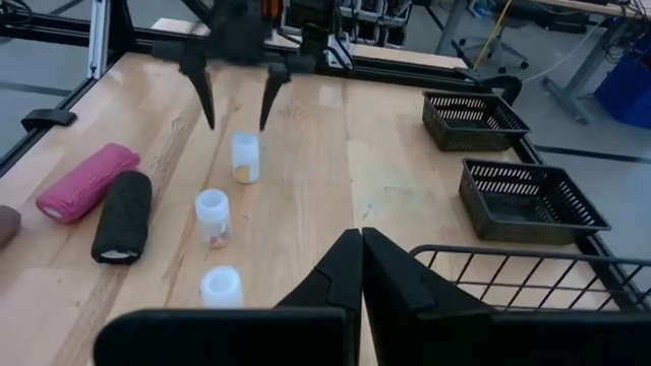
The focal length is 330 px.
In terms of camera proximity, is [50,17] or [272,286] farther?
[50,17]

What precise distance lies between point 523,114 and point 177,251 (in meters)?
2.819

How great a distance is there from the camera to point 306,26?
2.020ft

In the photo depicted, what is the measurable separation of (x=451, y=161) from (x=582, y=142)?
96.53 inches

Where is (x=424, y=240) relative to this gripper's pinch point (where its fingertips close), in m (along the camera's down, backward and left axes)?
(0.049, -0.297, -0.109)

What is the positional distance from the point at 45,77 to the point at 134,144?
2.225 meters

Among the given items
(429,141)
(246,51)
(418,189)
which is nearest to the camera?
(246,51)

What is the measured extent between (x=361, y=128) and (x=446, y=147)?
141mm

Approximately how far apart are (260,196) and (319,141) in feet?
0.482

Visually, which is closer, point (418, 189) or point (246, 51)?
point (246, 51)

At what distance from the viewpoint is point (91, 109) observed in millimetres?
493

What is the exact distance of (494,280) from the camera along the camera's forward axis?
1.241 feet

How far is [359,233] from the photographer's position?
0.334ft

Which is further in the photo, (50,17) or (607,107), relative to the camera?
(607,107)

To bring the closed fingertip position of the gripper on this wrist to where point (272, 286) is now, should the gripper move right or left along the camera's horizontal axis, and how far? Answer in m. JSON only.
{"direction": "left", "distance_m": 0.067}

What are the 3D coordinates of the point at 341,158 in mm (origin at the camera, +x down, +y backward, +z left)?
(-41, -494, -21)

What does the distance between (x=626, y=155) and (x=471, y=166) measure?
267.9 cm

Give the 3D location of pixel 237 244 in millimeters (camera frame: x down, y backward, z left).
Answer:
(65, -363, 99)

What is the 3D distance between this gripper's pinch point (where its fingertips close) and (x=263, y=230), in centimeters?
28.7

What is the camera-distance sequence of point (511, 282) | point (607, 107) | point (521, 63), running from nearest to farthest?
point (511, 282) < point (607, 107) < point (521, 63)

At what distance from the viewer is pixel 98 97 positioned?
1.699ft

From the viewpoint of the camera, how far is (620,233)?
5.637 feet

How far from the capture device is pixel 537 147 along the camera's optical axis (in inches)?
87.23

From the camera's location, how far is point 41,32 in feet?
1.980

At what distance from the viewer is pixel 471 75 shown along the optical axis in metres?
0.715

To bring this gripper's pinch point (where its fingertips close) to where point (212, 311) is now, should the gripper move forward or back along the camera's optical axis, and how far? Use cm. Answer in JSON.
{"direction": "back", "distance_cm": 7.4}

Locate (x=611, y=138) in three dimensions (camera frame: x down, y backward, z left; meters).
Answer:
(-0.352, -2.448, -2.134)
